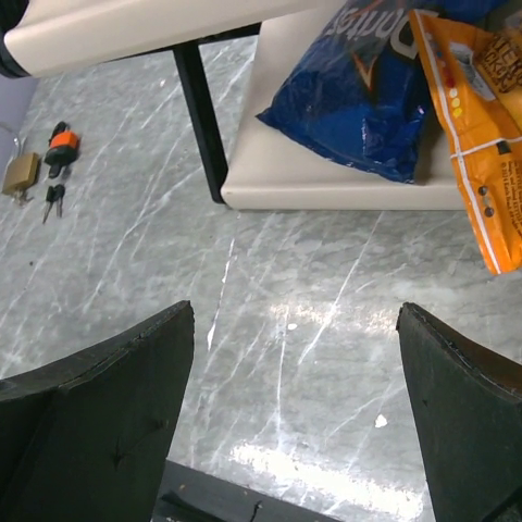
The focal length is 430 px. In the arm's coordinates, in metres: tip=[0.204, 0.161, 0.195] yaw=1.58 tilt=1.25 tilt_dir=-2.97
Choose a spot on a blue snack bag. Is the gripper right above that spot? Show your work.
Blue snack bag: at (353, 102)
Going straight down, the gripper lands at: (424, 362)
Gap right in the image ≈ -0.017 m
Gap up in the image ≈ 0.181 m
Image right, in the arm's axes = (cos(yaw), sin(yaw)) = (cos(1.58), sin(1.58)) = (-0.009, 1.000)
Image up, in the arm's axes = (-sin(yaw), cos(yaw)) = (-1.000, -0.009)
Move = gap right × image right + gap up × image up = -0.017 × (-0.009, 1.000) + 0.181 × (-1.000, -0.009) = (-0.181, -0.019) m
Target = tip + move = (0.204, 0.161) + (-0.181, -0.019) = (0.023, 0.142) m
Distance to move = √((-0.181)² + (-0.019)²) = 0.182 m
Lined up (within 0.02 m)? 0.182 ≥ 0.02, so no
